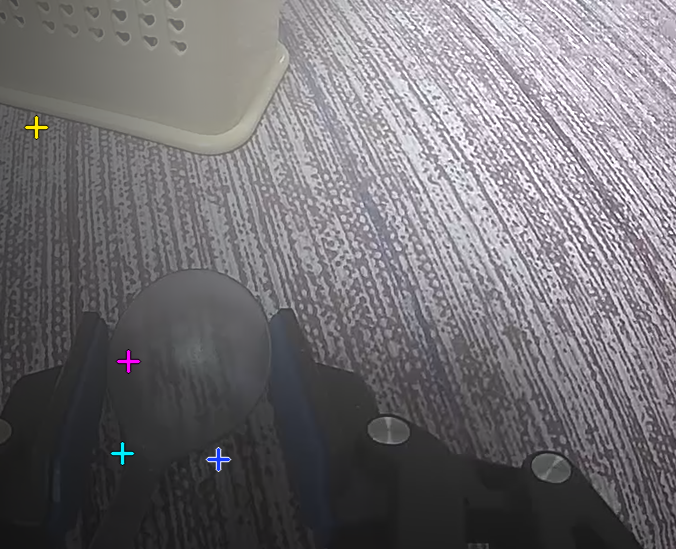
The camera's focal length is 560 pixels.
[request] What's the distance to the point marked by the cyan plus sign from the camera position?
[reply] About 113 millimeters
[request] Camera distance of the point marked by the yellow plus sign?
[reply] About 162 millimeters
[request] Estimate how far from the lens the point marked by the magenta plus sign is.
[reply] About 111 millimeters
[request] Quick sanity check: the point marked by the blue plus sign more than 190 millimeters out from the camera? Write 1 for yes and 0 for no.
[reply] 0
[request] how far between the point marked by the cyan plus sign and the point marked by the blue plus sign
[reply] About 21 millimeters
